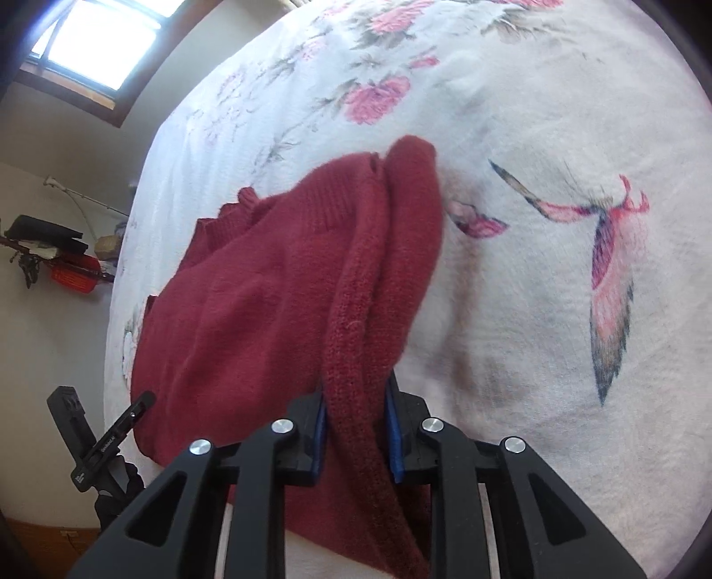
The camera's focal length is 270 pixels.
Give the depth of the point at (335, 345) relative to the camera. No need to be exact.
about 103 millimetres
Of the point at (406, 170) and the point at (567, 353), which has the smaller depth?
the point at (567, 353)
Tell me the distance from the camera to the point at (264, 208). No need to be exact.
about 249 millimetres
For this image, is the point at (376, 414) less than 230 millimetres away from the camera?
yep
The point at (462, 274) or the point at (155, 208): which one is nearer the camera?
the point at (462, 274)
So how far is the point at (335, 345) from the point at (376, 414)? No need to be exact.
about 31 millimetres
